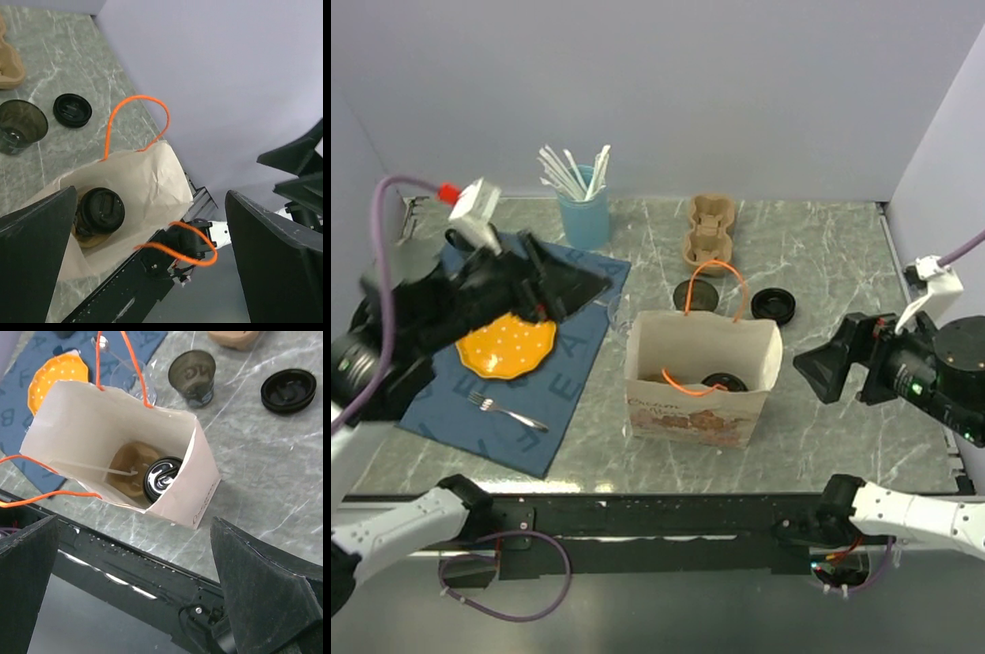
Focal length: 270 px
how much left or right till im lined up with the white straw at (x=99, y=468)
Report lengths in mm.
left 84 mm
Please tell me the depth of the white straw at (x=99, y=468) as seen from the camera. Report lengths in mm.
~526 mm
